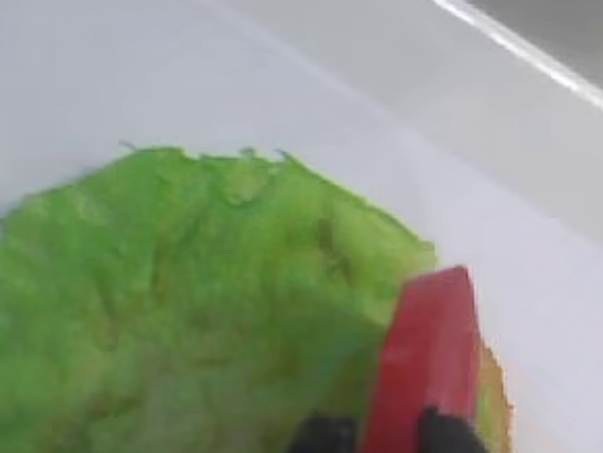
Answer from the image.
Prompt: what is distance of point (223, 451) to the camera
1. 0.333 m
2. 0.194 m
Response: 2. 0.194 m

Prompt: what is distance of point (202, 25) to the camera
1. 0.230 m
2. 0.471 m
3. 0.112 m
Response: 1. 0.230 m

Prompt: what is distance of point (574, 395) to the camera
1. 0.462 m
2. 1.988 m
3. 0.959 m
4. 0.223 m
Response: 4. 0.223 m

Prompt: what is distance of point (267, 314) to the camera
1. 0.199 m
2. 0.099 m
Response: 1. 0.199 m

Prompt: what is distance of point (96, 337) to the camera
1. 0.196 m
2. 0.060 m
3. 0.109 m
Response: 1. 0.196 m

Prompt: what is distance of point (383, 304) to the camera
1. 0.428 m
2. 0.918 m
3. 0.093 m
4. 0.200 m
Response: 4. 0.200 m

